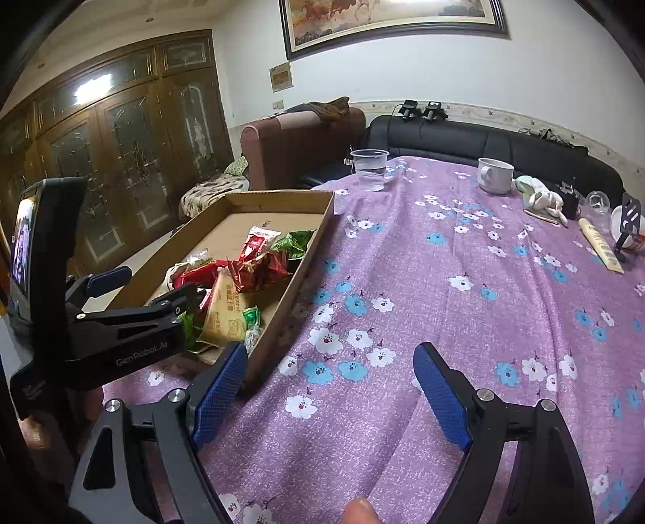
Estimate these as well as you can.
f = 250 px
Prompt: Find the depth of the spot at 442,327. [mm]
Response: 196 mm

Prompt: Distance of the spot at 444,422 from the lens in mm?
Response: 74 mm

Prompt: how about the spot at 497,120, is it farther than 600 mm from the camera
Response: Yes

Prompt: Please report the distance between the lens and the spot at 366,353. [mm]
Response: 185 mm

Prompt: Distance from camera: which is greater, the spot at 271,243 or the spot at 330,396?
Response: The spot at 271,243

